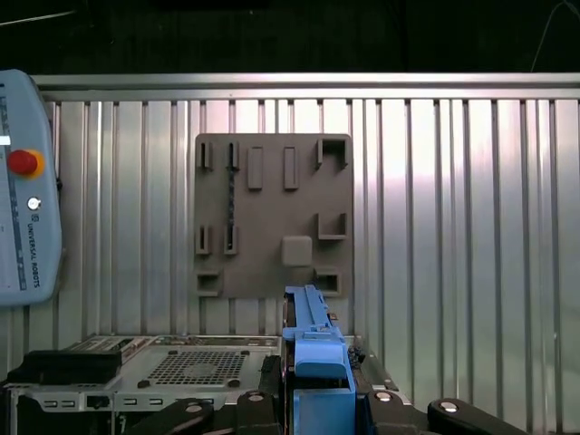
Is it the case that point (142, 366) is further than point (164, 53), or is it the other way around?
point (164, 53)

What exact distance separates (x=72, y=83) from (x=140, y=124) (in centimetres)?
10.8

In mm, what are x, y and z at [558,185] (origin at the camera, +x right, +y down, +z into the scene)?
(366, -49, 483)

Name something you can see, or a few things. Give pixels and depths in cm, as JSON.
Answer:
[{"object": "disk", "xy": [313, 341], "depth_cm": 13.2}, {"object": "fixture", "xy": [272, 218], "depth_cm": 47.0}, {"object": "teach pendant", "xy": [28, 191], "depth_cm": 43.9}]

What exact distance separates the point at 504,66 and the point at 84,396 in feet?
5.138

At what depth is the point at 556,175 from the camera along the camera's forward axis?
48.3 cm

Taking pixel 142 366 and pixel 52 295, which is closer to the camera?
pixel 142 366

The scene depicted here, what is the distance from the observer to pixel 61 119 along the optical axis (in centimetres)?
48.2

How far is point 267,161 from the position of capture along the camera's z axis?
18.53 inches

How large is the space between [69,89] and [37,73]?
1072 millimetres

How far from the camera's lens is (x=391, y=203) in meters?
0.482

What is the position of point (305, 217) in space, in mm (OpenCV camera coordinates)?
(20, -5, 471)

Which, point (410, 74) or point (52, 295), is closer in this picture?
point (52, 295)

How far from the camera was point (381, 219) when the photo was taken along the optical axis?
482 mm

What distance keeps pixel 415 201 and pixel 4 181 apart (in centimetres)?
52.6

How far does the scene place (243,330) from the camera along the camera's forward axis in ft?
1.560

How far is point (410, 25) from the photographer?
1302mm

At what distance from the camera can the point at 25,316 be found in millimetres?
476
